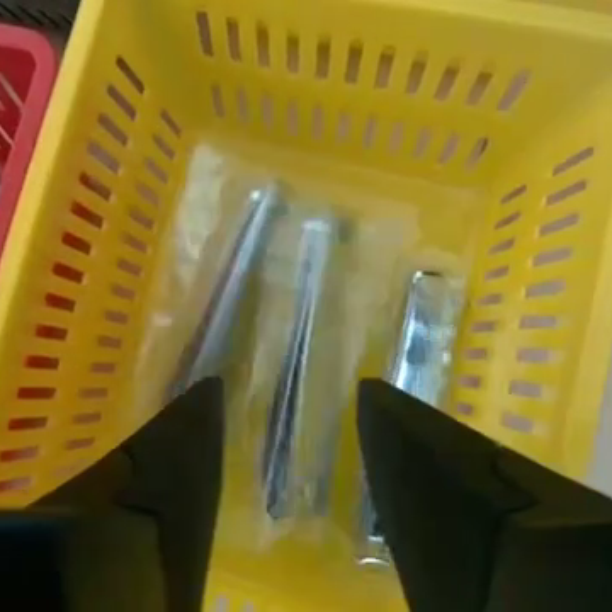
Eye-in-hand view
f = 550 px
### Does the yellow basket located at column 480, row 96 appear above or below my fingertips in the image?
Above

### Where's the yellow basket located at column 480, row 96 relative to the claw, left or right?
Right

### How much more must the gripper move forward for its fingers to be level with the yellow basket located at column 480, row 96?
Approximately 0.034 meters

